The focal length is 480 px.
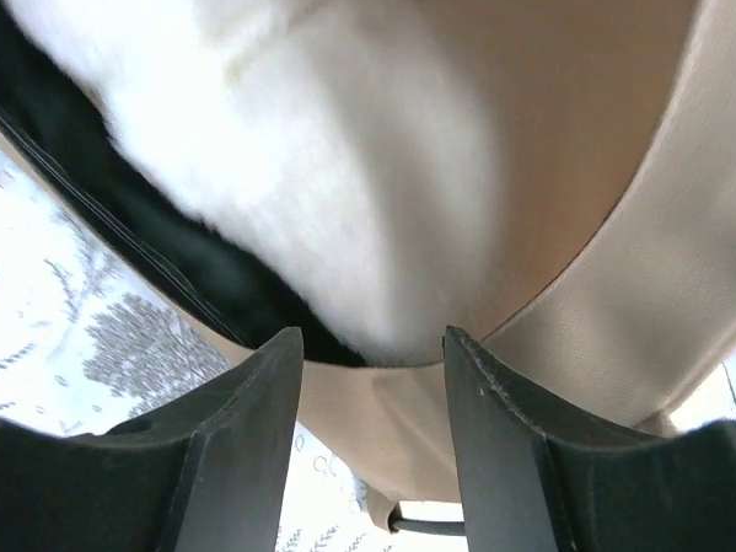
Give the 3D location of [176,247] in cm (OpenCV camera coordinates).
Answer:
(-10.1, -1.5, 25.7)

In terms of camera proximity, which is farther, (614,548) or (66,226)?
(66,226)

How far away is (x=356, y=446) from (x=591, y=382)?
0.129 meters

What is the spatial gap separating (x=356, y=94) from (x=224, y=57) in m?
0.053

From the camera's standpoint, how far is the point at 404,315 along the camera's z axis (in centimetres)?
19.3

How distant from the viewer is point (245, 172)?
0.638 ft

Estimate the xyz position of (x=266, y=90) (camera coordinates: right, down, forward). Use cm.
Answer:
(-4.0, -7.2, 18.9)

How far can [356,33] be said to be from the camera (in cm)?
19.1

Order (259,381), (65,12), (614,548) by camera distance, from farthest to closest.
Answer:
(65,12), (259,381), (614,548)

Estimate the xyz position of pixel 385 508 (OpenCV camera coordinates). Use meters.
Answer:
(0.010, 0.130, 0.269)

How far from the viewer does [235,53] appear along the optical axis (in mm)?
187

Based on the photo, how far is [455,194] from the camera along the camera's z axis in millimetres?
185

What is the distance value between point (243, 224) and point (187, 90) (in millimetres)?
57

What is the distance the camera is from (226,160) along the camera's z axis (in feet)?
0.641

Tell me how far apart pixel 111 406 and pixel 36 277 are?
0.239 feet

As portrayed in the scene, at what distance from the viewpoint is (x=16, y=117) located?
0.239 meters

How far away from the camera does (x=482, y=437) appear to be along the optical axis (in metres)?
0.095

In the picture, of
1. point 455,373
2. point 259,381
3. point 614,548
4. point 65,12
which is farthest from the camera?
point 65,12

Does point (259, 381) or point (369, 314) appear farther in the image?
point (369, 314)

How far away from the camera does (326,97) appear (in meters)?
0.188

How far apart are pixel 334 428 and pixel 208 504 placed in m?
0.172

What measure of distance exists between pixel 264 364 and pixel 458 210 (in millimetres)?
105

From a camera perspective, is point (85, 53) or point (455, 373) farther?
point (85, 53)
